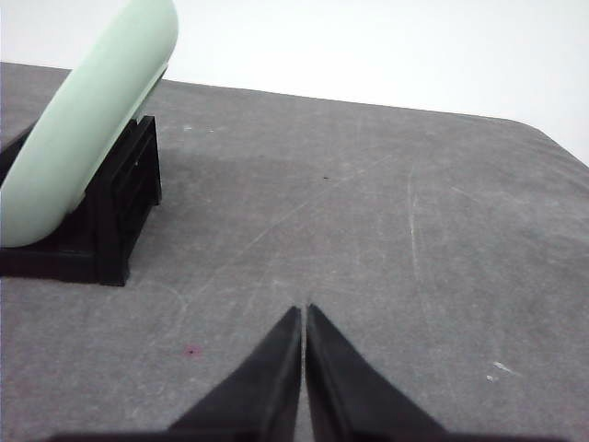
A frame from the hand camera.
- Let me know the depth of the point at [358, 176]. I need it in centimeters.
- 47.2 cm
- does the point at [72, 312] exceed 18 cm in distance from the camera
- yes
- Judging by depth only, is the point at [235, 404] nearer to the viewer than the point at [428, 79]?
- yes
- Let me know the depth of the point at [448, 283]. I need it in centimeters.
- 33.2 cm
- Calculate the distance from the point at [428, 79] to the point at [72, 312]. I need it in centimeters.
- 62.0 cm
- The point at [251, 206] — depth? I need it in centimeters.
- 39.1 cm
